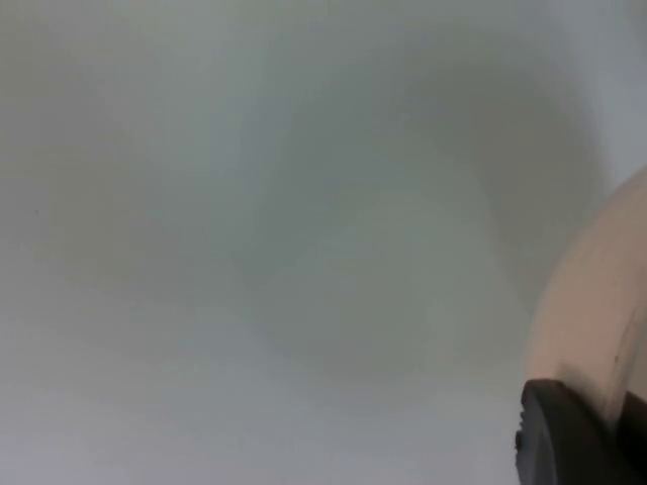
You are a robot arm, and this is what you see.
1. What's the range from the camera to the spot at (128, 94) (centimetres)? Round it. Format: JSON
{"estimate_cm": 21}
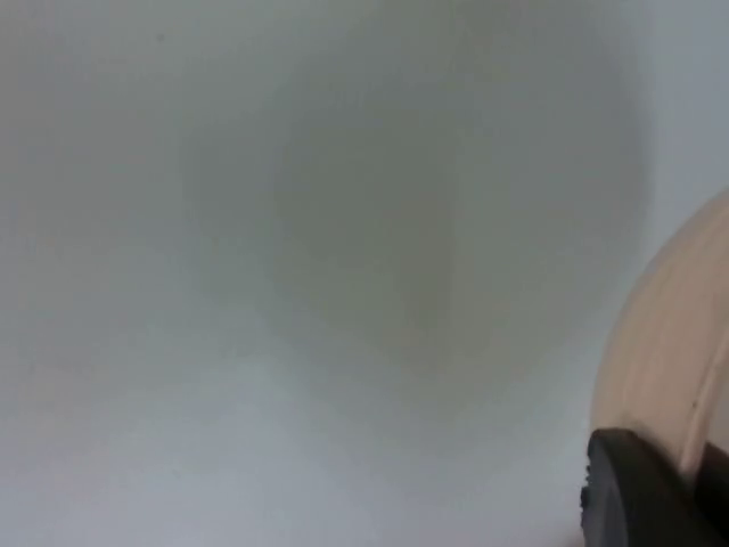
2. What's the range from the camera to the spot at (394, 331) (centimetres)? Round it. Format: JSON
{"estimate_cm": 20}
